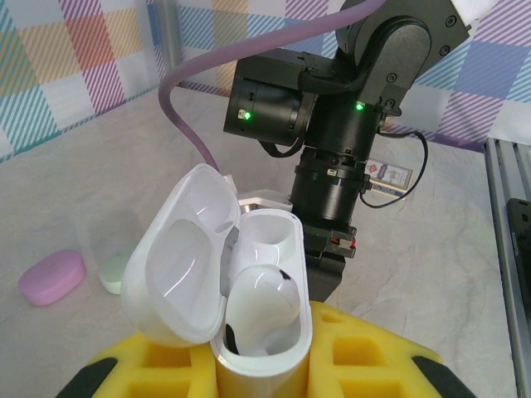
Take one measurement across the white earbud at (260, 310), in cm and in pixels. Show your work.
Actual span ≈ 1.4 cm
Endpoints: (226, 310), (299, 310)
Span in pixels = 299 − 226 = 73 px
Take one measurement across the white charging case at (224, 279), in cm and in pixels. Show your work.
Actual span ≈ 3.9 cm
Endpoints: (145, 233), (311, 329)
Span in pixels = √((311 − 145)² + (329 − 233)²) = 192 px
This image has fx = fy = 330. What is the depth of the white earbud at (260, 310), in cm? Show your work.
Depth = focal length × actual span / span in pixels = 330 × 1.4 / 73 = 6.3 cm
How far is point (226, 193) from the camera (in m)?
0.10
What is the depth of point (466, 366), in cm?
28.2
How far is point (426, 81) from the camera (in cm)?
62.3
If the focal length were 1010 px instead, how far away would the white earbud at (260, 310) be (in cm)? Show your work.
Depth = focal length × actual span / span in pixels = 1010 × 1.4 / 73 = 19.4 cm
